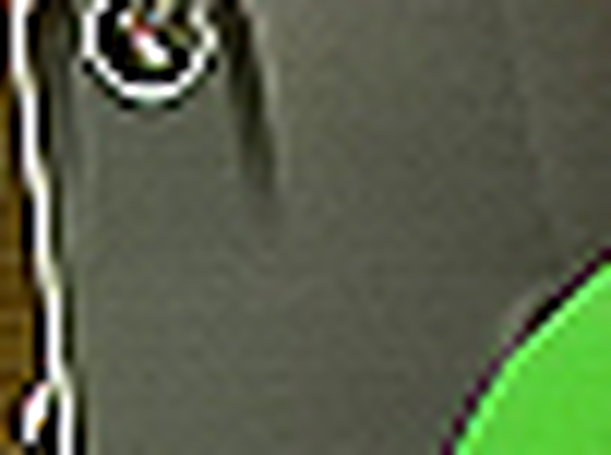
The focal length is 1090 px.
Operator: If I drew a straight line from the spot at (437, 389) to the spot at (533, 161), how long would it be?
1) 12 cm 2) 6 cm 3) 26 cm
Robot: 1
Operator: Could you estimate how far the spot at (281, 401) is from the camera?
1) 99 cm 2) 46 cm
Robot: 2
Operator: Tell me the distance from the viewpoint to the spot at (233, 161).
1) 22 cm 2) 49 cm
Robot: 2
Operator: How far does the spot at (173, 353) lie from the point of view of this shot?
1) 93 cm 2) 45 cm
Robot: 2
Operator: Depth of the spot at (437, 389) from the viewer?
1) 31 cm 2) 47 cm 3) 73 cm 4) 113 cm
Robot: 2
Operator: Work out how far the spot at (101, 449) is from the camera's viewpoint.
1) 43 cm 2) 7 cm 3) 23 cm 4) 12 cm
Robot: 1
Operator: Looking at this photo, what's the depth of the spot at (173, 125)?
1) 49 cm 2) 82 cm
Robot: 1
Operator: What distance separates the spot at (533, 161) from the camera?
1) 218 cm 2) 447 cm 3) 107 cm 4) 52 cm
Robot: 4
